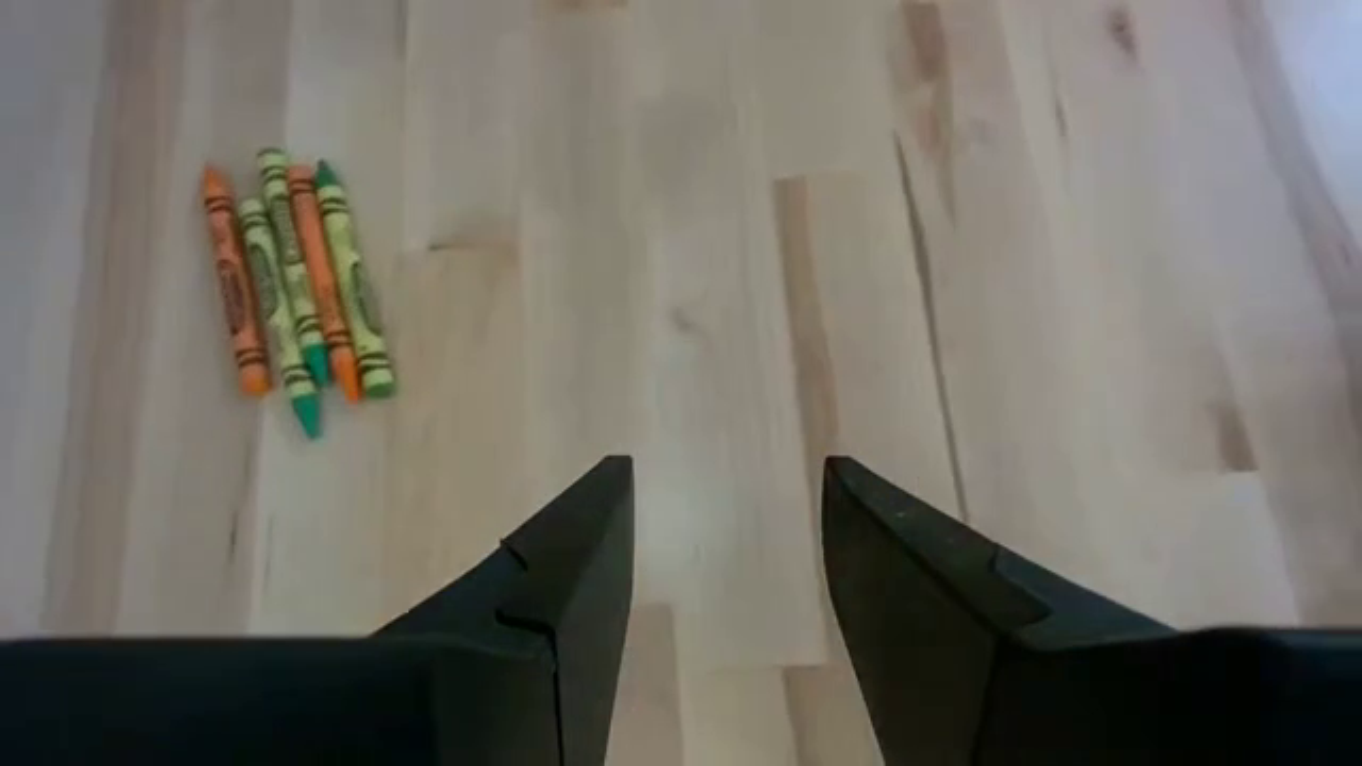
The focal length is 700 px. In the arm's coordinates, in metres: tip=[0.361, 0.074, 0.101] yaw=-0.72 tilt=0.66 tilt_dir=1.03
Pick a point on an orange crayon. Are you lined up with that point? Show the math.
Orange crayon: pixel (235, 277)
Where the gripper would land, going straight down: (760, 536)
Offset right in the image ≈ -0.176 m
Offset up in the image ≈ 0.086 m
Image right, in the arm's axes = (cos(yaw), sin(yaw)) = (cos(-0.72), sin(-0.72)) = (0.752, -0.659)
Image up, in the arm's axes = (-sin(yaw), cos(yaw)) = (0.659, 0.752)
Move = offset right × image right + offset up × image up = -0.176 × (0.752, -0.659) + 0.086 × (0.659, 0.752) = (-0.076, 0.181) m
Target = tip + move = (0.361, 0.074) + (-0.076, 0.181) = (0.285, 0.255) m
Length of the move = √((-0.076)² + 0.181²) = 0.196 m
Lined up (within 0.02 m)? 0.196 ≥ 0.02, so no
